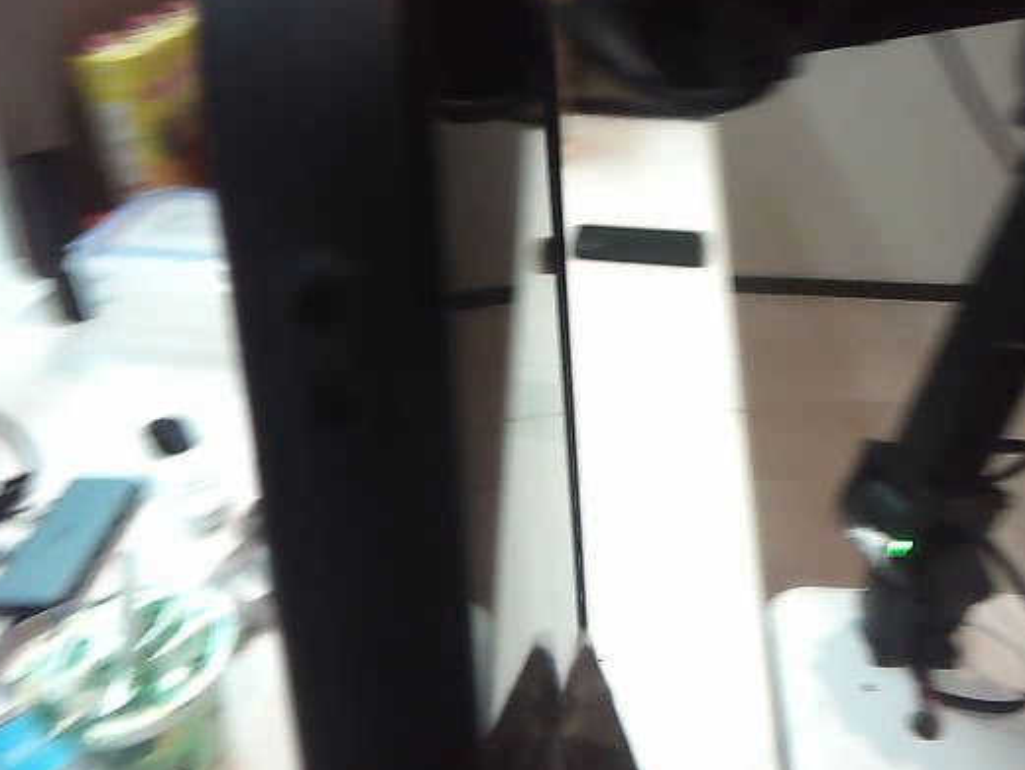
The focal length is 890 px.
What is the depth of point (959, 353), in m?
0.471
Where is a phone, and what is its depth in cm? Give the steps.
Position in the image: (54, 564)
Opposite edges: (12, 615), (121, 478)
Size in pixels = sqrt((121 - 12)^2 + (615 - 478)^2) = 175 px
Actual size: about 11.9 cm
Depth = focal length * actual size / size in pixels = 890 * 11.9 / 175 = 60.5 cm
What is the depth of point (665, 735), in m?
0.513
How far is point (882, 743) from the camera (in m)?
0.519
